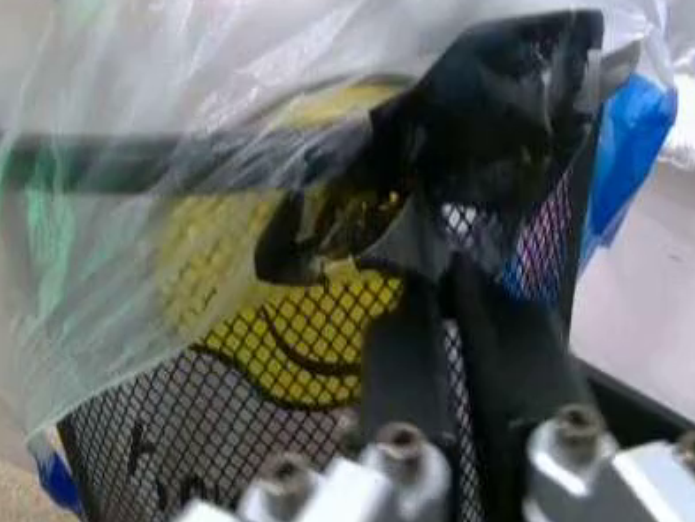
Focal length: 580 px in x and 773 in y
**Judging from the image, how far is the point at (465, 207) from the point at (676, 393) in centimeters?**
about 34.3 cm

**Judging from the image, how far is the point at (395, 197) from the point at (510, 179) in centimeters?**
about 2.6 cm

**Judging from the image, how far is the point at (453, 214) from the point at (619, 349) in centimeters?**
about 35.3 cm

